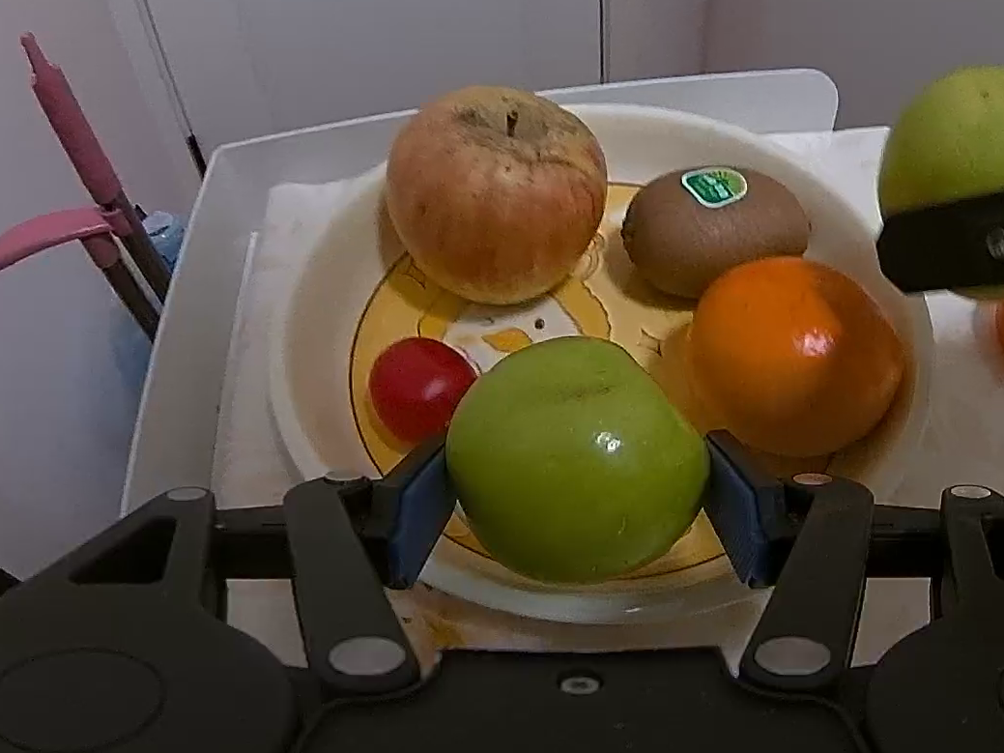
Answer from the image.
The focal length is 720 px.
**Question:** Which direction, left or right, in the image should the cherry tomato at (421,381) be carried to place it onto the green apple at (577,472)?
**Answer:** right

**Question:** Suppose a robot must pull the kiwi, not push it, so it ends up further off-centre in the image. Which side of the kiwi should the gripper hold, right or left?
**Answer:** right

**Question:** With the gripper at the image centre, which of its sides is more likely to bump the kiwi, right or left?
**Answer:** right

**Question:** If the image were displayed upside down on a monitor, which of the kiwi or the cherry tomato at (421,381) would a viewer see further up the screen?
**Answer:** the cherry tomato

